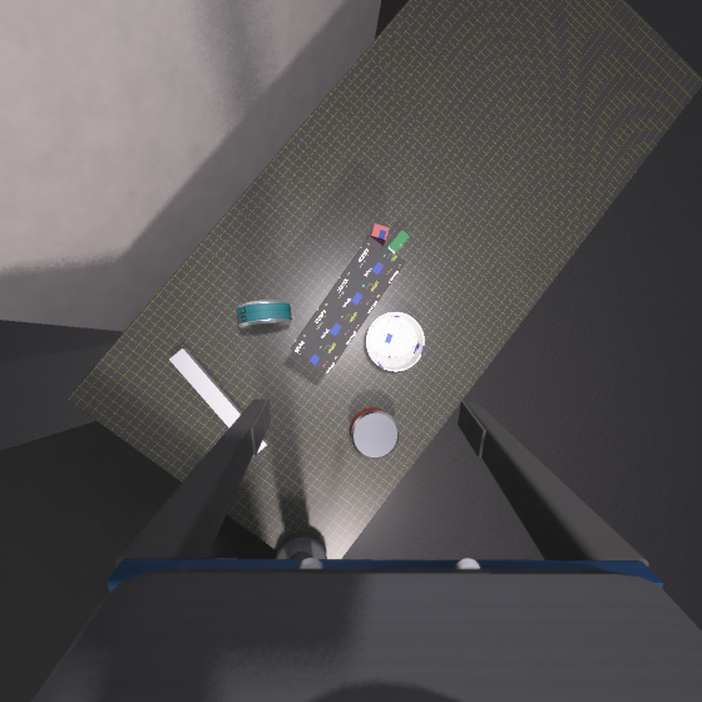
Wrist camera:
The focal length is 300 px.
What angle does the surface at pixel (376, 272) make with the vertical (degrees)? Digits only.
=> 90
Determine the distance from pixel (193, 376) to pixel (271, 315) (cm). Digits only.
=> 18.5
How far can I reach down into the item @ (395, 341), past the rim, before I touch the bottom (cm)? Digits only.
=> 2.1
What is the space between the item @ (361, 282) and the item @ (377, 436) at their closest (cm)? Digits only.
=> 9.9
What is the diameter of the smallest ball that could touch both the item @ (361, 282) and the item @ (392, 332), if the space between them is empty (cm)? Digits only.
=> 2.0
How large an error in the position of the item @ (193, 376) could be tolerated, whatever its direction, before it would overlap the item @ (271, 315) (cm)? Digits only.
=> 10.4
